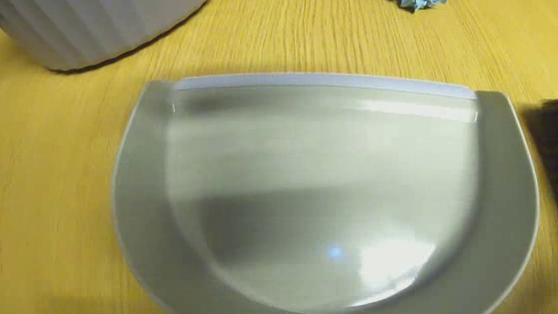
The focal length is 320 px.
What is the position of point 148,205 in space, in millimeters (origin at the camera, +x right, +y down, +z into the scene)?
(-67, 25, 150)

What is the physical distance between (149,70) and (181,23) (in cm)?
6.3

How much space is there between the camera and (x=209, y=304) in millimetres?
125

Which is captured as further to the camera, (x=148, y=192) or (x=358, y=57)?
(x=358, y=57)

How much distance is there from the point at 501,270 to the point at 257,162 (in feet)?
0.45

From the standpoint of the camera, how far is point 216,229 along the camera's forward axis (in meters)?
0.16

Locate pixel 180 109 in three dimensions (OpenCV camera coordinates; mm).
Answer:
(-59, -33, 183)

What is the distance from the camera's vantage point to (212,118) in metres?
0.18

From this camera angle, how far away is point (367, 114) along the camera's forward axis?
0.563 feet

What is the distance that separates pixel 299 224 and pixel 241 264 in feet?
0.12

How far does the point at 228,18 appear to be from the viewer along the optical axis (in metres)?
0.25

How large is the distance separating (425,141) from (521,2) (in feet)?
1.04

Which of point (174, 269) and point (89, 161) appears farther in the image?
point (89, 161)

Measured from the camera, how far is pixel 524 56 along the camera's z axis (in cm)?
22.0

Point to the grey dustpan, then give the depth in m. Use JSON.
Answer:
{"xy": [326, 189], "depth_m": 0.161}

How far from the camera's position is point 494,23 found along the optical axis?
240 mm

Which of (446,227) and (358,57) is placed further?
(358,57)

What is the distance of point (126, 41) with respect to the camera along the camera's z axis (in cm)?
22.0
